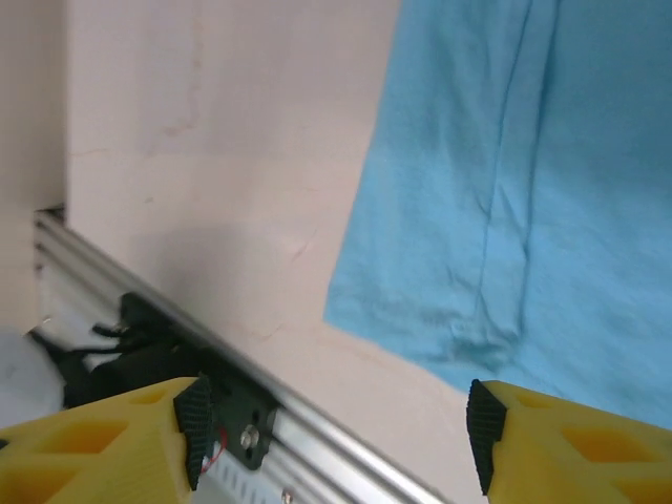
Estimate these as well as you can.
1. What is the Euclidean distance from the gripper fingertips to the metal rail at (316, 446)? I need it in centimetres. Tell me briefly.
Something like 21.0 centimeters.
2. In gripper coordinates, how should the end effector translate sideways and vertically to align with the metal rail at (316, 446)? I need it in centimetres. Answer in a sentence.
Go 1.4 centimeters to the left and 17.2 centimeters down.
